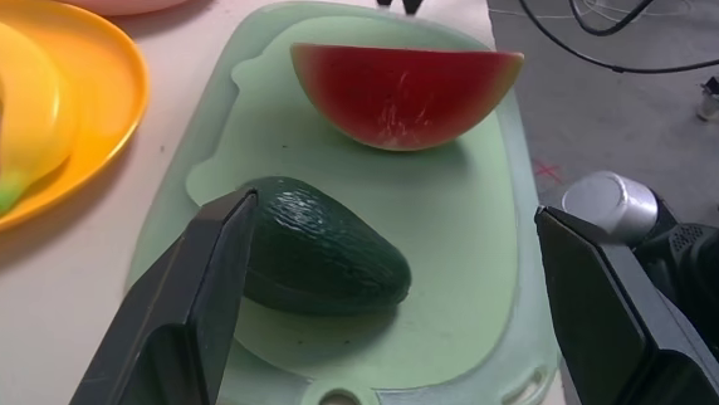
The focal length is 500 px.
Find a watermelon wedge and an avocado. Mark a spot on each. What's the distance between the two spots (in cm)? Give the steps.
Watermelon wedge: pixel (394, 98), depth ~ 27.6 cm
Avocado: pixel (321, 262), depth ~ 19.4 cm
Gap in the image plane ~ 8.6 cm
Depth gap = 27.6 - 19.4 = 8.2 cm
Distance = sqrt(gap in the image plane**2 + depth gap**2) = sqrt(8.6**2 + 8.2**2) = 11.9 cm
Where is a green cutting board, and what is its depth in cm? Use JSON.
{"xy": [449, 356], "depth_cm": 22.6}
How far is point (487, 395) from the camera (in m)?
0.216
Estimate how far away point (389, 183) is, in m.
0.293
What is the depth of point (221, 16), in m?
0.382
